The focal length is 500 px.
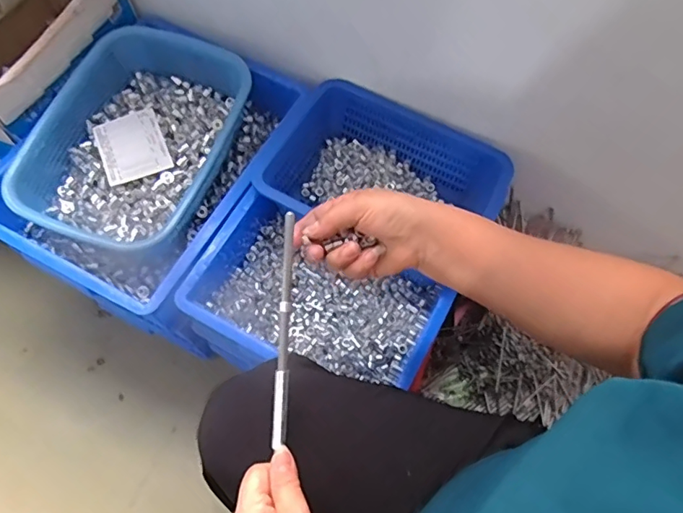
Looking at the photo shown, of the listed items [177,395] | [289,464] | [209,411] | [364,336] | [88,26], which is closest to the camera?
[289,464]

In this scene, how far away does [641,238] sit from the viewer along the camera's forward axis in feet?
2.52

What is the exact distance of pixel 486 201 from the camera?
0.77 metres

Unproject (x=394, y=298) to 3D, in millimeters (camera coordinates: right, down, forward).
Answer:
(73, 58, 687)

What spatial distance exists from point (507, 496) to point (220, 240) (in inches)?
19.17

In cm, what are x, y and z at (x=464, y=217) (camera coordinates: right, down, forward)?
(10.6, -3.3, 43.3)

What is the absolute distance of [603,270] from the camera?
1.284ft

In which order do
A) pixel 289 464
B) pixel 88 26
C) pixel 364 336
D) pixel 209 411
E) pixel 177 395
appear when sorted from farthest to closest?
pixel 177 395 → pixel 88 26 → pixel 364 336 → pixel 209 411 → pixel 289 464

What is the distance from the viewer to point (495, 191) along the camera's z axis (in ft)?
2.47

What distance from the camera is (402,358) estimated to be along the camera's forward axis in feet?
2.13

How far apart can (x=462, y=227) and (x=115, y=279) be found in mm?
512

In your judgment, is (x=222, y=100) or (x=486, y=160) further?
(x=222, y=100)

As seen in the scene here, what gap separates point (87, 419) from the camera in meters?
0.85

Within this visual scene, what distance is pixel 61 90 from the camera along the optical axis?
0.73 meters

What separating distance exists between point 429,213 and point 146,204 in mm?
439

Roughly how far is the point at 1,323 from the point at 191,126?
526 mm

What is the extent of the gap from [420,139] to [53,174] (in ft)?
1.75

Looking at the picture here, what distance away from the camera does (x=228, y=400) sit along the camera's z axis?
45.8cm

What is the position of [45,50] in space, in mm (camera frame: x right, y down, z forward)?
(-394, -272, 684)

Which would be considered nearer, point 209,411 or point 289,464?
point 289,464

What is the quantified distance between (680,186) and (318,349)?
0.52 metres

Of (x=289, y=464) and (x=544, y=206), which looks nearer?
(x=289, y=464)

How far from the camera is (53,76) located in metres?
0.71
